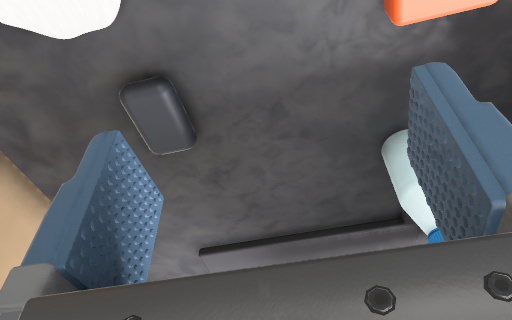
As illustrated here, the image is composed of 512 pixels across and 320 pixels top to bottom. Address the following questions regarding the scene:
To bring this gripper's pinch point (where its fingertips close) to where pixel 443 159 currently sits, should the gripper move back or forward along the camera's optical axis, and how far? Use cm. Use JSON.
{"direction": "back", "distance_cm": 3.4}

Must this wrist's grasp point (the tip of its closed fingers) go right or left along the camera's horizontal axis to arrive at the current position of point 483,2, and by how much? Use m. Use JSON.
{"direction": "right", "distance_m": 0.188}

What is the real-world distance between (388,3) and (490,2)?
0.271ft

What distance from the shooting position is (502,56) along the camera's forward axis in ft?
1.30

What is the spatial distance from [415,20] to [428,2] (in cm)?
1.7

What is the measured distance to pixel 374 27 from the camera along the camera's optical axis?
373 millimetres

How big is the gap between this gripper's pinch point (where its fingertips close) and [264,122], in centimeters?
32.7

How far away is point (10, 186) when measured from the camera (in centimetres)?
52.6

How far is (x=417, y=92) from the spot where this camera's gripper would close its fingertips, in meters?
0.05

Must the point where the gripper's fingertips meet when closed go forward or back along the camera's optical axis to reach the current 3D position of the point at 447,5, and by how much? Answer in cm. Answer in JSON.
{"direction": "forward", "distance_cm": 18.6}

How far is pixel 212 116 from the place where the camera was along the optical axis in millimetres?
448

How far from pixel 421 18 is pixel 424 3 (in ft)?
0.04

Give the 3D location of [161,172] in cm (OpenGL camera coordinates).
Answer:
(-13.0, -1.7, -51.4)

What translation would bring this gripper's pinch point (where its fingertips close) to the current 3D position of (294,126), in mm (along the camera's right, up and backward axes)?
(43, 35, -329)

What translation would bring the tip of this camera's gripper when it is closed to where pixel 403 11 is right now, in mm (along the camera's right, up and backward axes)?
(122, 121, -189)

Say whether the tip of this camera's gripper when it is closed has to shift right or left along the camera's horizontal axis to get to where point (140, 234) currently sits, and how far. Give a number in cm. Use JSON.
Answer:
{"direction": "left", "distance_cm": 4.4}

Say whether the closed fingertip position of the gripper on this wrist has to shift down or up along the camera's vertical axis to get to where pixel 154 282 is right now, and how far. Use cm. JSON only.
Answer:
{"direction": "down", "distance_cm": 3.0}

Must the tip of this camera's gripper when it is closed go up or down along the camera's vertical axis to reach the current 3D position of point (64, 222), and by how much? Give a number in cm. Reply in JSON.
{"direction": "down", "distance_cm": 2.3}

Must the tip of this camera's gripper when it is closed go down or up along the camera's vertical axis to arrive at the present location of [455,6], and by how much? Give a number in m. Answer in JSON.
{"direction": "up", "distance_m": 0.125}

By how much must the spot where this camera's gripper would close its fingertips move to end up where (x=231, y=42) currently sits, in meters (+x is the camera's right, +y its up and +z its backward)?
(-0.030, 0.114, -0.251)
